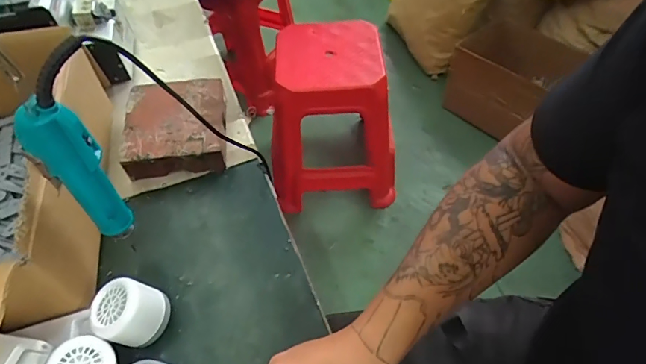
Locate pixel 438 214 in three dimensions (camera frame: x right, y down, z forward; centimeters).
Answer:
(10.8, 3.0, 40.3)

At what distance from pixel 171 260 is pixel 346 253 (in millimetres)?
885

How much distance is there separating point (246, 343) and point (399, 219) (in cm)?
104.4

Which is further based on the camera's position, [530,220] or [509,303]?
[509,303]

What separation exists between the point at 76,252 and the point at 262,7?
4.618 ft

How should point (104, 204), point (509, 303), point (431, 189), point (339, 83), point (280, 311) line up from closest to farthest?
point (104, 204), point (280, 311), point (509, 303), point (339, 83), point (431, 189)

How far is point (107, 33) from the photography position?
650 millimetres

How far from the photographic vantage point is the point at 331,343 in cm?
36.8

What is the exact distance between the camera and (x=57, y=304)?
1.400ft

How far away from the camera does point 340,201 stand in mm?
1401

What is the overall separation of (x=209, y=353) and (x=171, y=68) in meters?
0.499

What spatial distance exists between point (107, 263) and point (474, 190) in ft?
1.370

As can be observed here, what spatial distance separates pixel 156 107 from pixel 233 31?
3.268ft

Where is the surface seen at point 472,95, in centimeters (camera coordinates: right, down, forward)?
(51.5, -29.7, 148.6)

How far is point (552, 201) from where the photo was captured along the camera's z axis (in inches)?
15.22

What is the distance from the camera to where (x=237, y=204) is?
1.830ft

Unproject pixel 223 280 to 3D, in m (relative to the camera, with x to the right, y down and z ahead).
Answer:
(-0.114, 0.112, 0.493)

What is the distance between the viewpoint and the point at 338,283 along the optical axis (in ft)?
4.289

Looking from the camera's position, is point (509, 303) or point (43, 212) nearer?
point (43, 212)

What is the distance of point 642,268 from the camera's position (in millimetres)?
300

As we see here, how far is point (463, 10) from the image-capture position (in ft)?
5.939

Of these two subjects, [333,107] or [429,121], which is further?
[429,121]

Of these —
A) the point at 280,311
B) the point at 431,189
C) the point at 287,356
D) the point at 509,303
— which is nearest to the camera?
the point at 287,356
